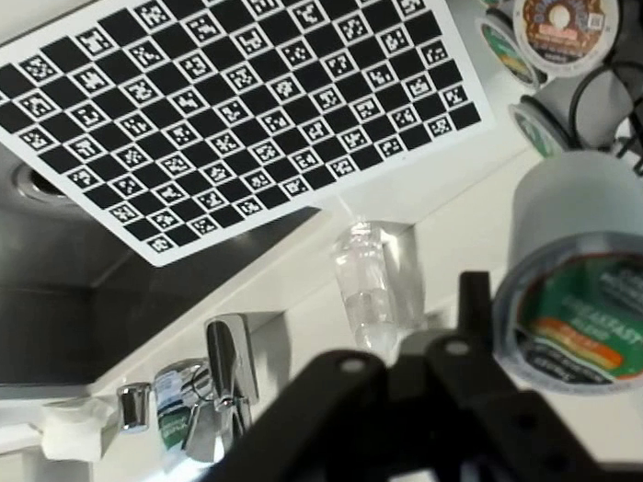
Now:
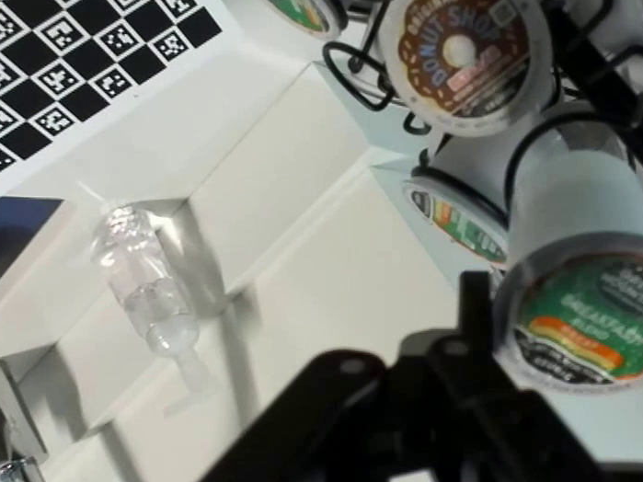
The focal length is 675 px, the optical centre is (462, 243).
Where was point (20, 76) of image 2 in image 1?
[330, 134]
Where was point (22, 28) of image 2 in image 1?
[341, 102]
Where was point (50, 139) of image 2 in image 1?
[335, 179]
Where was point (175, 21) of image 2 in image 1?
[448, 109]
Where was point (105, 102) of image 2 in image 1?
[380, 159]
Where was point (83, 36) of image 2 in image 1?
[380, 112]
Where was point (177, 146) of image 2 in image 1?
[417, 184]
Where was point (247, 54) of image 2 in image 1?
[493, 124]
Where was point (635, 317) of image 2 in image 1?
moved
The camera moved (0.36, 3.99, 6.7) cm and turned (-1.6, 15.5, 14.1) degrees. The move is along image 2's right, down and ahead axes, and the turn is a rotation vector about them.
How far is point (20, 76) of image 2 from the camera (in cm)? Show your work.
In image 1: (330, 134)
Lens distortion: small
With the camera's turn undone = (330, 134) rotated by (1.6, -15.5, -14.1) degrees = (96, 166)
Parallax in y = 166 - 76 = 90 px
Pixels from centre = 166 - 243 = -77 px
Depth = (focal length · move down - pixels from centre · move ahead) / parallax = (675 · 3.99 - (-77) · 6.7) / 90 = (2693.25 - (-515.9)) / 90 = 3209.15 / 90 = 35.7 cm
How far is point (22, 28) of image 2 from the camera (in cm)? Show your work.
In image 1: (341, 102)
Lens distortion: small
With the camera's turn undone = (341, 102) rotated by (1.6, -15.5, -14.1) degrees = (100, 129)
Parallax in y = 129 - 28 = 101 px
Pixels from centre = 129 - 243 = -114 px
Depth = (focal length · move down - pixels from centre · move ahead) / parallax = (675 · 3.99 - (-114) · 6.7) / 101 = (2693.25 - (-763.8)) / 101 = 3457.05 / 101 = 34.2 cm
